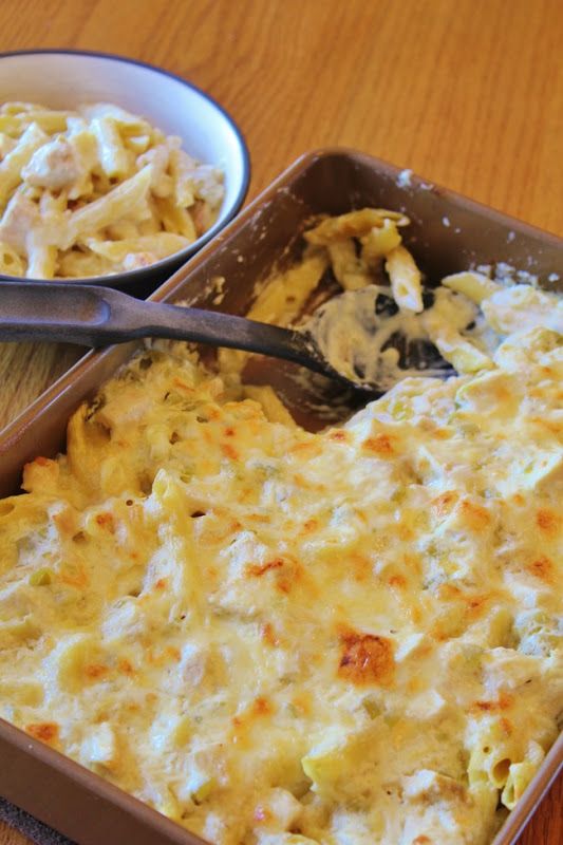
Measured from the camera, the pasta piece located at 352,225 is 0.756 metres away.
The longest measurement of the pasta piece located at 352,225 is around 0.046 metres.
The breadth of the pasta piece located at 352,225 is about 0.011 metres.
